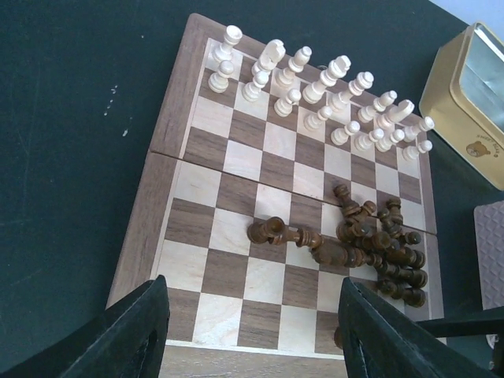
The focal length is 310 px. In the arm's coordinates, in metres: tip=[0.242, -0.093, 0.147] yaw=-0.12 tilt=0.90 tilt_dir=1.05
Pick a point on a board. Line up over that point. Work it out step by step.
Board: at (230, 164)
Spot straight below the gripper: (175, 301)
Error right in the image ≈ 0.032 m
Error up in the image ≈ 0.101 m
Image right, in the arm's axes = (cos(yaw), sin(yaw)) = (cos(-0.12), sin(-0.12)) = (0.993, -0.120)
Image up, in the arm's axes = (-sin(yaw), cos(yaw)) = (0.120, 0.993)
Move = error right × image right + error up × image up = 0.032 × (0.993, -0.120) + 0.101 × (0.120, 0.993) = (0.044, 0.096) m
Target = tip + move = (0.242, -0.093) + (0.044, 0.096) = (0.286, 0.003) m
Distance to move = √(0.044² + 0.096²) = 0.106 m
Lined up to begin with (within 0.02 m)? 0.106 ≥ 0.02, so no
